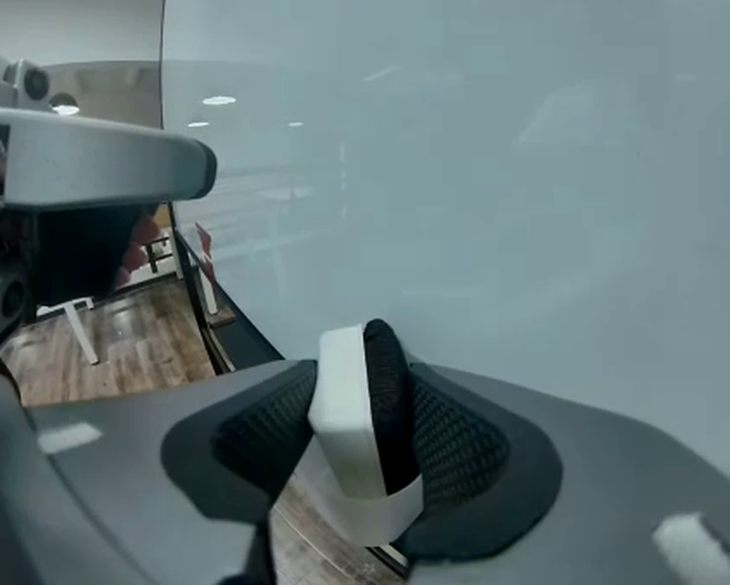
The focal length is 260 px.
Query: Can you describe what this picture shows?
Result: A gripper holds a white and black block in front of a large, glossy pale board, with a wood-look floor visible at the left.
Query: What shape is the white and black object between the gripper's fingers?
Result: It is a roughly rectangular block with rounded edges on its dark side.
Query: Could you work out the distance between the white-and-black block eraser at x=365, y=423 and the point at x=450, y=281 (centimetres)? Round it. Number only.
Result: 7
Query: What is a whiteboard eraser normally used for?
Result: Wiping marker off a whiteboard
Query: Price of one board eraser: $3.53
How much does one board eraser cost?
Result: $3.53
